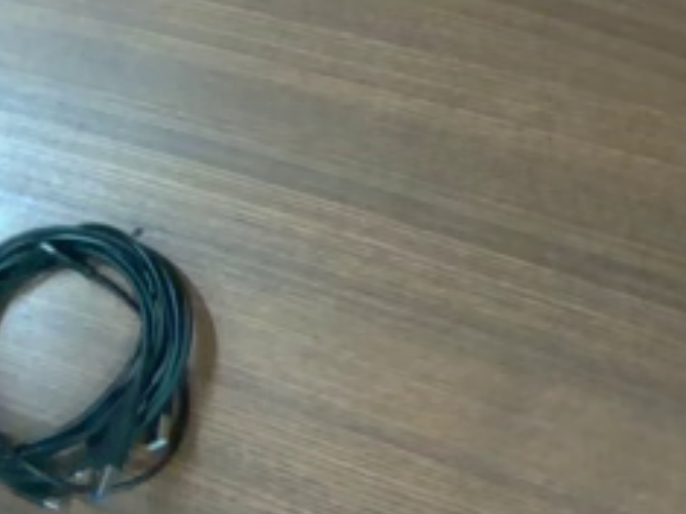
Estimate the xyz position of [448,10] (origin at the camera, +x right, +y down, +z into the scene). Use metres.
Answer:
(0.056, -0.131, 0.493)

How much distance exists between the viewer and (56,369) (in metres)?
0.459

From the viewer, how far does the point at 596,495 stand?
0.416 m

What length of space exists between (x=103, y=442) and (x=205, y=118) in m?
0.168

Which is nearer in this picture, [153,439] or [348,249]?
[153,439]

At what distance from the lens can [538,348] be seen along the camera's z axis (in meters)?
0.437

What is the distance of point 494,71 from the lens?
480 millimetres

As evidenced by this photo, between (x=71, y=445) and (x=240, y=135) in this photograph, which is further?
(x=240, y=135)

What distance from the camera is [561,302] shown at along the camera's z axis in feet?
1.449

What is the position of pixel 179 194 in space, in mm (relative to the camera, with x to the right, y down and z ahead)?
(-82, -32, 478)

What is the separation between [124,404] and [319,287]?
0.103m

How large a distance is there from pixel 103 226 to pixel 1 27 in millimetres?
145

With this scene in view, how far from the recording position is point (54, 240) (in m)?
0.459

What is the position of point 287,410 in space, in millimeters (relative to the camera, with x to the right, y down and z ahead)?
(-25, 69, 441)

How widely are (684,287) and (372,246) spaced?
0.146 meters

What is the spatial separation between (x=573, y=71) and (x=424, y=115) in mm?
79

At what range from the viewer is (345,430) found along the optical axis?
43.6cm

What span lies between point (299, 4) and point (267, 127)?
7.4cm

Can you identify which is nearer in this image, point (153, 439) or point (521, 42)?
point (153, 439)

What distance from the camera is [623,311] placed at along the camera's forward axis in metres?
0.438

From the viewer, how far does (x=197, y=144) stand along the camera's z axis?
19.13 inches
